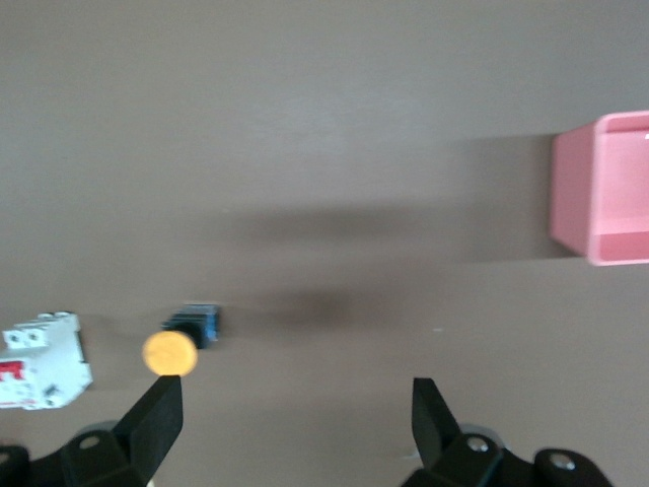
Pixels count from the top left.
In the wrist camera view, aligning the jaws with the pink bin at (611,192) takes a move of 27.0 cm to the right and 8.5 cm up.
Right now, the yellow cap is 18.0 cm from the gripper tips.
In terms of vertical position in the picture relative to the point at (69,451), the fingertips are further up.
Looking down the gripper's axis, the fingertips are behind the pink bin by 19.5 cm.
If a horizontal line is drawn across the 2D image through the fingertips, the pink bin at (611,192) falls above it.
